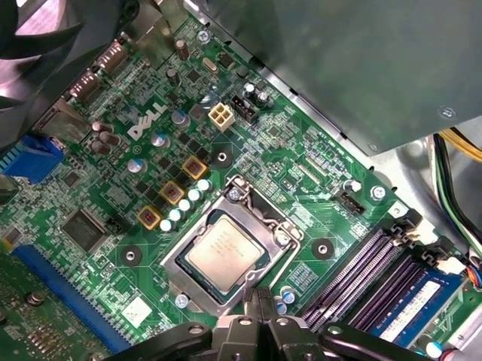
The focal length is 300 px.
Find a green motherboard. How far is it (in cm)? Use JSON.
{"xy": [290, 161], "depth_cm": 16.8}
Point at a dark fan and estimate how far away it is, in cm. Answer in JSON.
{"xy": [56, 56], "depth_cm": 11.6}
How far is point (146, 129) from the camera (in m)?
0.17
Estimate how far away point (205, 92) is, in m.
0.17
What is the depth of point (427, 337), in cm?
15.4
